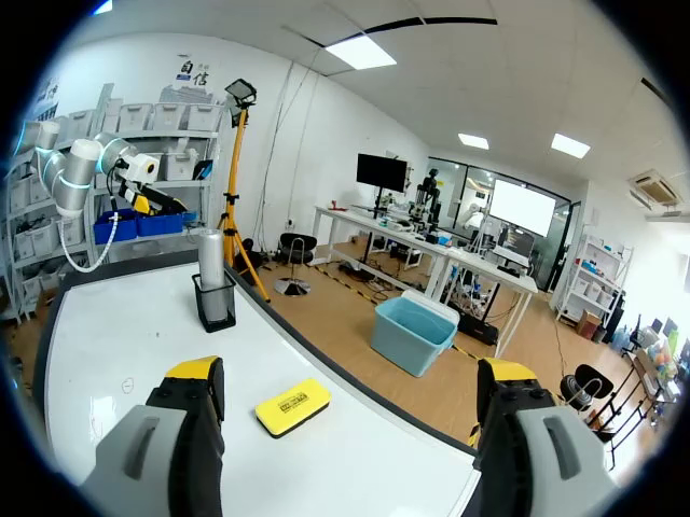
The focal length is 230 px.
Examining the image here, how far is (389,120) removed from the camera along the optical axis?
12.379ft

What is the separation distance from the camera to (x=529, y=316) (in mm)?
2542

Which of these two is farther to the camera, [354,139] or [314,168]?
[354,139]

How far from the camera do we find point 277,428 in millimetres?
223

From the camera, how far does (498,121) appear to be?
2.433 metres

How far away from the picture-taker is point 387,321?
56.23 inches

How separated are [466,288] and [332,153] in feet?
8.796

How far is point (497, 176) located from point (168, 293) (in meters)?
6.050

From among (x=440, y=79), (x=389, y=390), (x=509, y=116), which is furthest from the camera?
(x=509, y=116)

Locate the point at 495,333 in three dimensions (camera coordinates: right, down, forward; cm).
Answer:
(146.9, 70.8, 189.4)

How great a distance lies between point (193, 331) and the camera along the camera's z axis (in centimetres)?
36.5

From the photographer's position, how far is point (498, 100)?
6.182 feet

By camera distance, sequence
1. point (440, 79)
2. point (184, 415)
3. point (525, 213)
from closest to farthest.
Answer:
1. point (184, 415)
2. point (525, 213)
3. point (440, 79)

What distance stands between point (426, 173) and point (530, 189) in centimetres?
281.0

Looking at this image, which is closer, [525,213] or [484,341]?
[525,213]

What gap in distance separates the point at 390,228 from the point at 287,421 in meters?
1.897

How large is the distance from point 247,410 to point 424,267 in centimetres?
374.0

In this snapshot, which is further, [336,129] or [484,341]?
[336,129]

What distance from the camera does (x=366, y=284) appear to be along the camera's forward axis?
2627mm

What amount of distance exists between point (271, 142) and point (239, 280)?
2382 mm

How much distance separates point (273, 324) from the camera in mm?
459

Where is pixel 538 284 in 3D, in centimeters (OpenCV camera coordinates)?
(462.7, 52.2, 417.2)

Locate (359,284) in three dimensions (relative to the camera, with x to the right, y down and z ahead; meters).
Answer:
(0.101, 0.243, 2.599)
